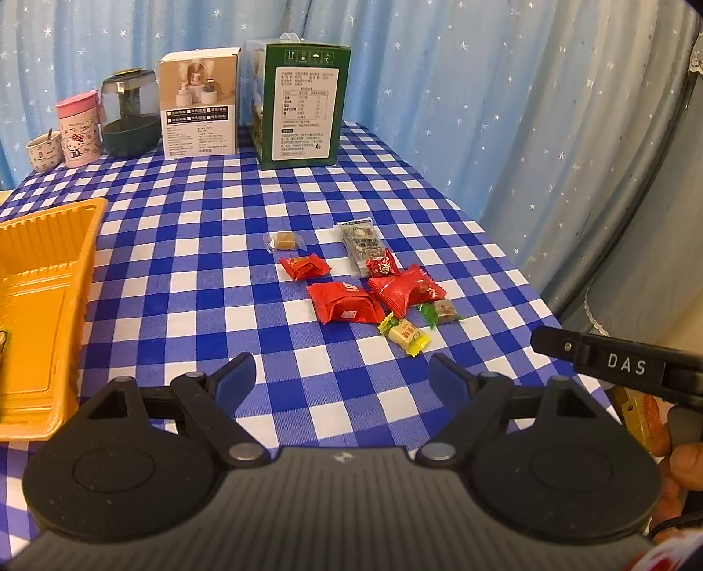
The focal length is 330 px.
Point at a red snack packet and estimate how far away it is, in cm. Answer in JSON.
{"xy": [335, 300], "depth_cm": 28.7}
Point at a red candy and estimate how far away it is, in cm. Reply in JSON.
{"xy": [379, 266], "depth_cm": 32.4}
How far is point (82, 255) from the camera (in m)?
0.224
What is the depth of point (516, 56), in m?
0.646
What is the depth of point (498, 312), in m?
0.335
